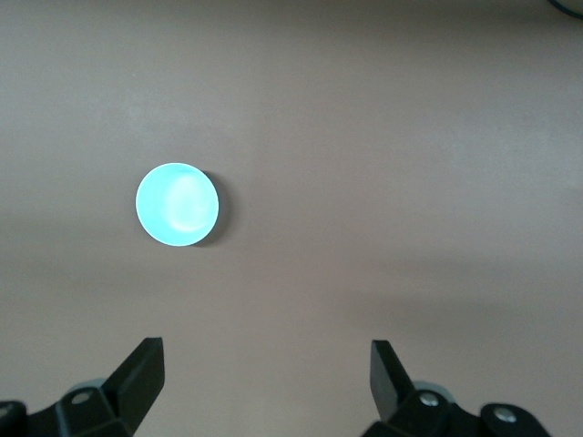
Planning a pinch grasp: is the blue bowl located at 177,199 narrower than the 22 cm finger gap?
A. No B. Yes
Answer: B.
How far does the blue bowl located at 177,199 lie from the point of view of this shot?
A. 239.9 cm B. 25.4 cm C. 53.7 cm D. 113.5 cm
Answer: C.
